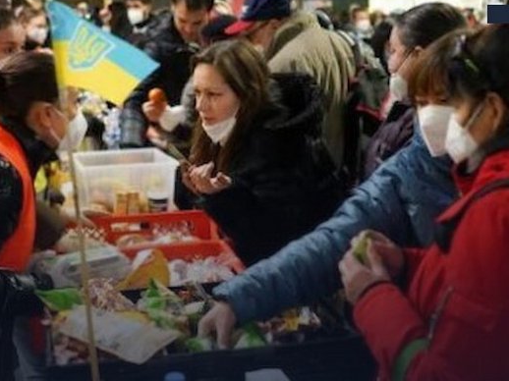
* **the red plastic crate located at <153, 221>/the white face mask located at <461, 138> closer to camera:** the white face mask
* **depth to the clear plastic box:** 4.94m
* **the woman wearing white mask located at <253, 152> camera depth:** 3.89m
* **which nearer pixel <116, 298> or pixel <403, 299>:** pixel <403, 299>
